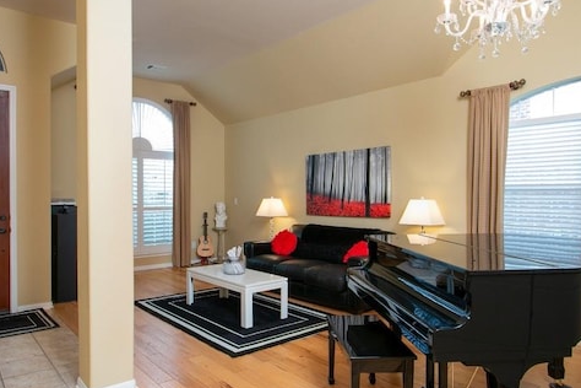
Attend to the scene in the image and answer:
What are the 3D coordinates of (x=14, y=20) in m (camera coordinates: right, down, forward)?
(-2.94, -1.84, 4.27)

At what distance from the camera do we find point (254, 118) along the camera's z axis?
726 cm

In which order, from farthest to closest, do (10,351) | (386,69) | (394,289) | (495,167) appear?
(386,69) > (495,167) > (10,351) > (394,289)

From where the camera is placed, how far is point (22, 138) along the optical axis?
4326 mm

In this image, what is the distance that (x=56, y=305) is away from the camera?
15.2 ft

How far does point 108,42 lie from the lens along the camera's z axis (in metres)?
2.50

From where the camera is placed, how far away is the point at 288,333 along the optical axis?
12.3 feet

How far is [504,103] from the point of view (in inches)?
161

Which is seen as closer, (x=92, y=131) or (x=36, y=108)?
(x=92, y=131)

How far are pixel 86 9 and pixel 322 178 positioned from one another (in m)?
4.06

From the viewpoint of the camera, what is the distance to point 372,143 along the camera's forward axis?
5.41 meters

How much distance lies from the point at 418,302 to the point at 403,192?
306 centimetres

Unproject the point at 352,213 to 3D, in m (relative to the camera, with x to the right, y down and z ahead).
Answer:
(0.85, 0.27, 5.64)

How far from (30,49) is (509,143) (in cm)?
518

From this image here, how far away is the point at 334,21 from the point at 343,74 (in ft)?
2.72

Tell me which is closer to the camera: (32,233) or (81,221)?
(81,221)

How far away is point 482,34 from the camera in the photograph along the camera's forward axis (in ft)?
8.73

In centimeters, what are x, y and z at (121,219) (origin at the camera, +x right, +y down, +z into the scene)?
(-107, 16, 254)

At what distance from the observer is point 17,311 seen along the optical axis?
4.27 meters

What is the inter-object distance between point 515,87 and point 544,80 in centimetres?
24

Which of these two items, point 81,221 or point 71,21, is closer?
point 81,221

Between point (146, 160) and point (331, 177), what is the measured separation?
10.8 feet

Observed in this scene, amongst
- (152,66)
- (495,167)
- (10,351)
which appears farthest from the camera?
(152,66)
